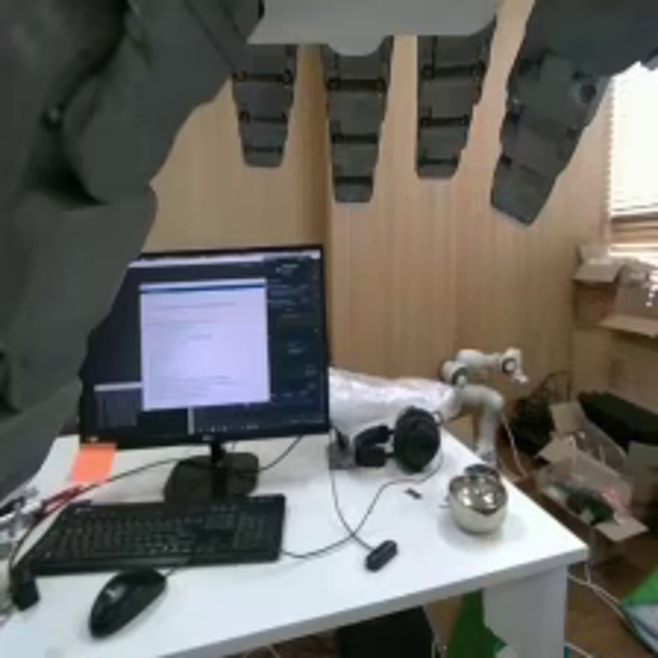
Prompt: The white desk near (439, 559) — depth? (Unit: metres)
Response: ~0.688 metres

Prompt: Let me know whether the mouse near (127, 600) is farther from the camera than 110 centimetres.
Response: nope

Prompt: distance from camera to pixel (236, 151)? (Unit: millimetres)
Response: ~2496 millimetres

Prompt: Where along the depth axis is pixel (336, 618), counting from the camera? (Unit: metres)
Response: ~0.593 metres

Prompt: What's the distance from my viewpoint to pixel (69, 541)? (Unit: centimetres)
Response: ~73.6 centimetres

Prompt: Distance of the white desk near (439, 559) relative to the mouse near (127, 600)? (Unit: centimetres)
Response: ~49.3 centimetres

